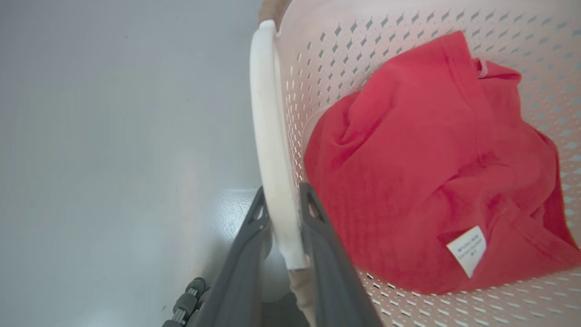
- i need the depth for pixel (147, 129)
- 347 mm.
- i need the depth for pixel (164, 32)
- 361 mm.
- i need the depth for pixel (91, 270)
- 348 mm.
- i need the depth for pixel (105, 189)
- 337 mm.
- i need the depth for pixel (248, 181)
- 353 mm.
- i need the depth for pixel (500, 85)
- 177 mm.
